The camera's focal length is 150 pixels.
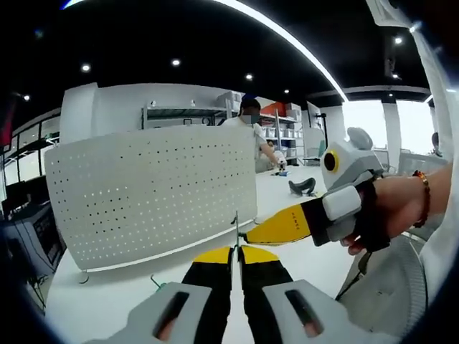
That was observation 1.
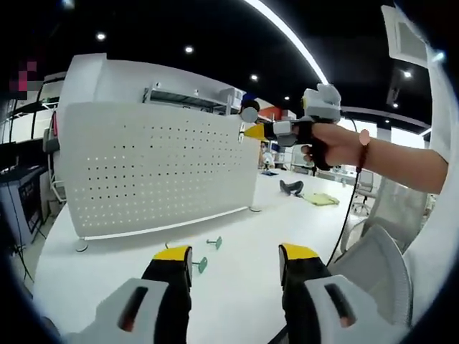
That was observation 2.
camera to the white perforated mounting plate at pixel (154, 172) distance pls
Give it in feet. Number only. 1.2
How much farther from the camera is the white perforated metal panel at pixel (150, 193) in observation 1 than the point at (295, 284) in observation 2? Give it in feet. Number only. 1.0
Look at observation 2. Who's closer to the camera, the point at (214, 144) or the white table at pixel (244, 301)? white table at pixel (244, 301)
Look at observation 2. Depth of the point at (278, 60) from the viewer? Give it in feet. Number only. 7.9
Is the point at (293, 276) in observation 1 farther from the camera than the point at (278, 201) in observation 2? no
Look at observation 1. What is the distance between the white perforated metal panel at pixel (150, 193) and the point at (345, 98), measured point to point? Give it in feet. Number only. 18.2
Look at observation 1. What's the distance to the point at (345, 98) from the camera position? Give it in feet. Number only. 11.2
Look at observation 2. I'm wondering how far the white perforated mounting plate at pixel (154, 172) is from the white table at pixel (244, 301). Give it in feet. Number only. 1.3
